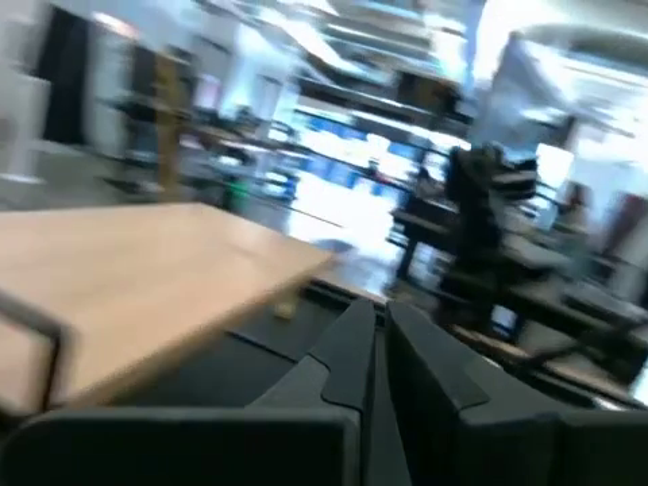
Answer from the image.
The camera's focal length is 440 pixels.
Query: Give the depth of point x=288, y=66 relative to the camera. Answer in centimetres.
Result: ~442.7 centimetres
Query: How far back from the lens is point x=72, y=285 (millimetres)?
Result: ~244 millimetres
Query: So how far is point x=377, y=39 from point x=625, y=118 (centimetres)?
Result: ~235.6 centimetres
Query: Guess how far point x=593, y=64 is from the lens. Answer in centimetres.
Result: ~369.8 centimetres
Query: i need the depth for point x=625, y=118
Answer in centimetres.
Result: ~375.8 centimetres
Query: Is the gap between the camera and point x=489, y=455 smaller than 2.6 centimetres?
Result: No
